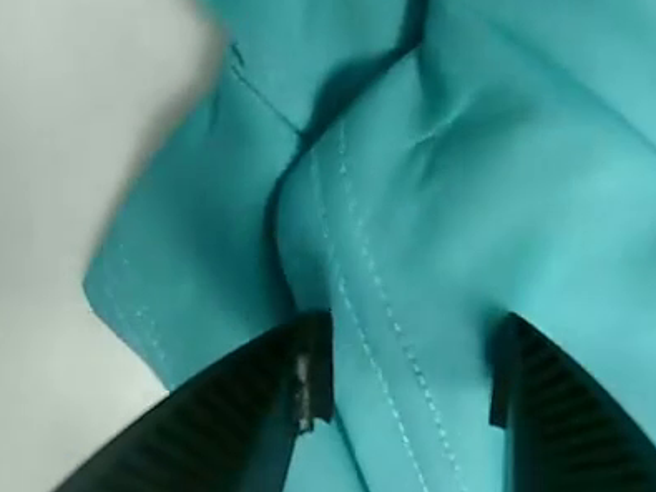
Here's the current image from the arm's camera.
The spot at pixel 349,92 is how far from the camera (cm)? 11.9
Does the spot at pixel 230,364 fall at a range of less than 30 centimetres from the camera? Yep
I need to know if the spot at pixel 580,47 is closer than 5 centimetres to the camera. Nope
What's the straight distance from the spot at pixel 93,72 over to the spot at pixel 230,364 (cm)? 5.4
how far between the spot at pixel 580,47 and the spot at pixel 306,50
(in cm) 4.3
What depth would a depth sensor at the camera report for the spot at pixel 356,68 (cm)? 11.7
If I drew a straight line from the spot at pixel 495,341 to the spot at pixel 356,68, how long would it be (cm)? 5.4
